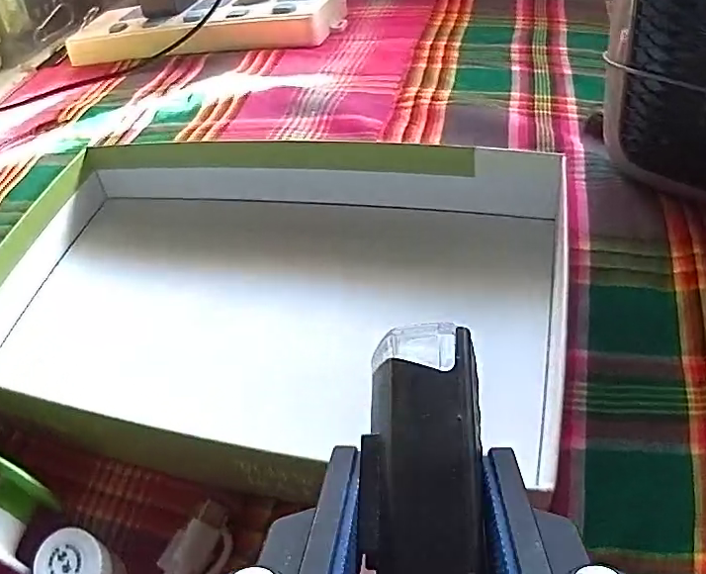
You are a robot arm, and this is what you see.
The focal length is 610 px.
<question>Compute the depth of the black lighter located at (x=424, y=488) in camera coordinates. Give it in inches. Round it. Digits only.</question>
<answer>4</answer>
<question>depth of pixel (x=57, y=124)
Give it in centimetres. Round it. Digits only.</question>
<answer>41</answer>
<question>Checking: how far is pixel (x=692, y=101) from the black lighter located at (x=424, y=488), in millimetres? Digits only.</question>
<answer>207</answer>
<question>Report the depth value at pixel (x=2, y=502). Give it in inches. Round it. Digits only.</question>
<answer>7</answer>
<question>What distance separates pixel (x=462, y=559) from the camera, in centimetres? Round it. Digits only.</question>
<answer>9</answer>
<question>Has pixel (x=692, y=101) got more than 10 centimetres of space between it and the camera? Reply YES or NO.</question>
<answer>YES.</answer>
